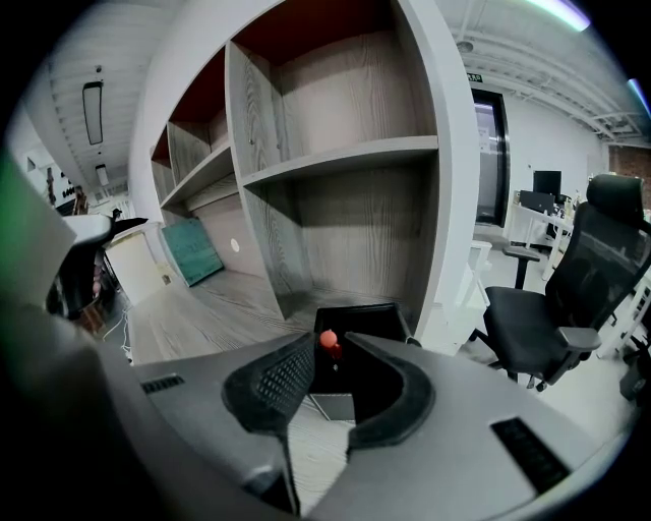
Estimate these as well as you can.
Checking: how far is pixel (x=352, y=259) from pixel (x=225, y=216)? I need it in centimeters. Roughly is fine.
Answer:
Best guess: 44 centimeters.
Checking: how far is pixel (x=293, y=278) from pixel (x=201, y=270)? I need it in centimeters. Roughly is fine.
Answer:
Best guess: 47 centimeters.
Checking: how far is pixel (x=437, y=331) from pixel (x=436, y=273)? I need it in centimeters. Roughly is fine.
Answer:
Best guess: 17 centimeters.
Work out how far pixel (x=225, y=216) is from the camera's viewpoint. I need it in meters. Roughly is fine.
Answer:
I'd say 0.45 meters.
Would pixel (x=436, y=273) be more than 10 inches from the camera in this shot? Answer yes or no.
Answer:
no
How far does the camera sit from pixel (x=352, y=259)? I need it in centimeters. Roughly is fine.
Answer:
Maybe 33 centimeters.
